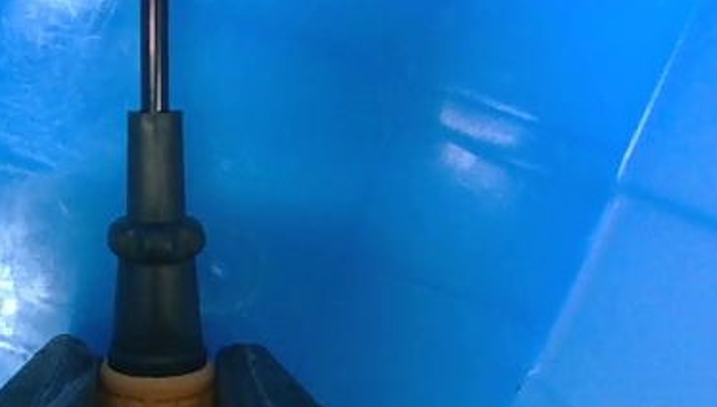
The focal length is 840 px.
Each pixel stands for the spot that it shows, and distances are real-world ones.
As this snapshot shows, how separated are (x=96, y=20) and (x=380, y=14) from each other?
0.048 m

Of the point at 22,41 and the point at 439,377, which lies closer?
the point at 22,41

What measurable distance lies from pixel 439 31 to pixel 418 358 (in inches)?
2.34

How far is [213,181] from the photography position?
0.146 metres

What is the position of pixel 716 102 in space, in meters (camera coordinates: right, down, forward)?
(0.056, -0.016, 0.149)

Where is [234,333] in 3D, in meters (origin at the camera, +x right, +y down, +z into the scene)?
(-0.023, 0.024, 0.153)

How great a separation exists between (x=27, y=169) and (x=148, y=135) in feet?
0.093

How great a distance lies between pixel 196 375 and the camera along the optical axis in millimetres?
128

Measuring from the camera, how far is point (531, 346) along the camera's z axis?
16.6 cm

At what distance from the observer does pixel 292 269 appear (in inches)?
6.03

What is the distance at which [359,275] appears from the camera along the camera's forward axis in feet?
0.512

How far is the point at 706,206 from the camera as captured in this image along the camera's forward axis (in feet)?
0.475

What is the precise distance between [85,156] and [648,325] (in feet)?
0.322

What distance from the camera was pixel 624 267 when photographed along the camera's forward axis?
157mm

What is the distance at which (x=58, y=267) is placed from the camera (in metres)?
0.143

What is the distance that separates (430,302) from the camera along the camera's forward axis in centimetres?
16.0

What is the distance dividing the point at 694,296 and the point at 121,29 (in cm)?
10.1

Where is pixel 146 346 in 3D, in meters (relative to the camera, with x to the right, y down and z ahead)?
(-0.033, 0.022, 0.125)

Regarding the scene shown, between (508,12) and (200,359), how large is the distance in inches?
3.06
